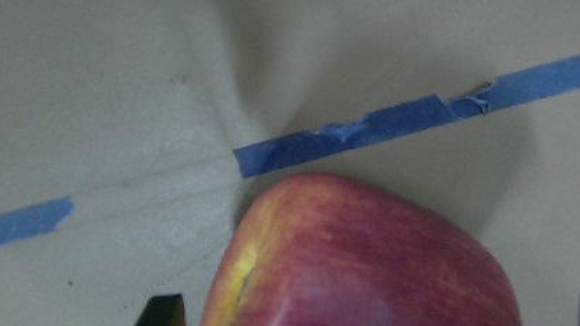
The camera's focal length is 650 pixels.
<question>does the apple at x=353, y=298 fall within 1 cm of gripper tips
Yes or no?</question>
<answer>no</answer>
